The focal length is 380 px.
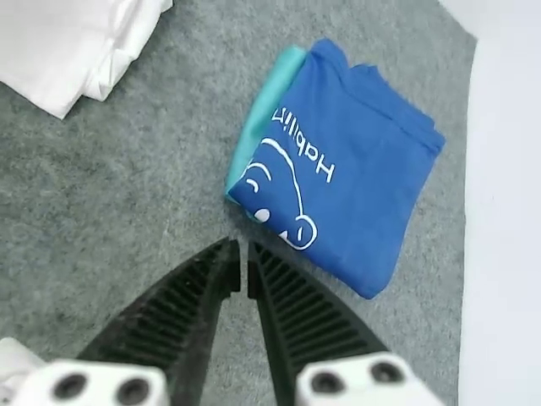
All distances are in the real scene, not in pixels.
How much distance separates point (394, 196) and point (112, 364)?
31.2 cm

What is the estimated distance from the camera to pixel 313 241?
29.3 centimetres

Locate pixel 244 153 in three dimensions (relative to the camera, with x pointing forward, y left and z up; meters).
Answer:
(0.290, 0.016, 0.034)

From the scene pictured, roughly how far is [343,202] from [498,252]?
29.9 cm

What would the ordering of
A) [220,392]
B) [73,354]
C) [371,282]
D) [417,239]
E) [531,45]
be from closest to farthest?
[73,354] → [220,392] → [371,282] → [417,239] → [531,45]

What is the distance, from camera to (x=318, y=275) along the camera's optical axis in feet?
1.117

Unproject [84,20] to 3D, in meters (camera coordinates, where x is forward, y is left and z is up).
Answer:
(0.241, 0.113, 0.111)

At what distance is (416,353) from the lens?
1.398 ft

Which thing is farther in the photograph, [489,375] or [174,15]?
[489,375]

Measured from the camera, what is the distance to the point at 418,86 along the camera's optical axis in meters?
0.491

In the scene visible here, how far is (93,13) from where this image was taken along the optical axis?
244 millimetres

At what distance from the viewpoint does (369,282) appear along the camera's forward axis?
12.79 inches

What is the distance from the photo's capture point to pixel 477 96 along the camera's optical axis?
1.879 feet

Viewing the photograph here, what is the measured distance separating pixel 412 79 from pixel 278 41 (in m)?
0.223

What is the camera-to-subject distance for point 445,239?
49.2cm

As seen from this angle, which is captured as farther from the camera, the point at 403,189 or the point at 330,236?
the point at 403,189

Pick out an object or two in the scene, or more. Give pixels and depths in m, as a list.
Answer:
- blue shirt [347,187]: 0.328 m

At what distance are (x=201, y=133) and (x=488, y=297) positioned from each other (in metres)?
0.424
